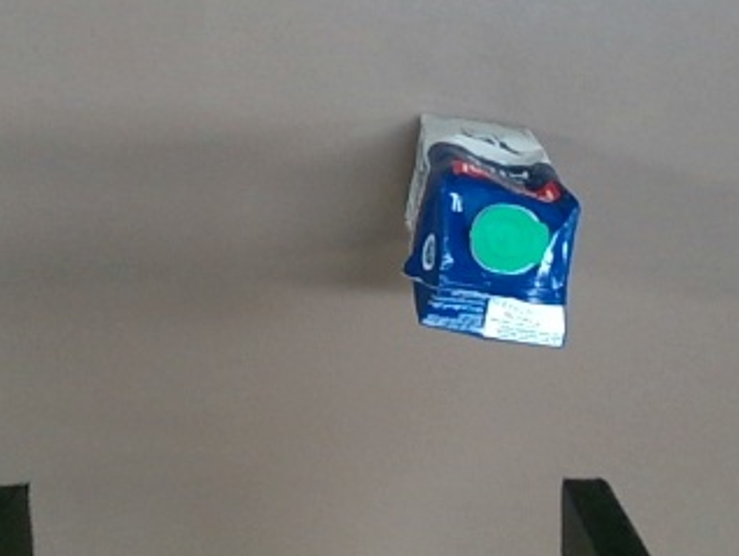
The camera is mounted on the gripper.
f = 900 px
required jaw opening for the green cap (centimeters):
3.7
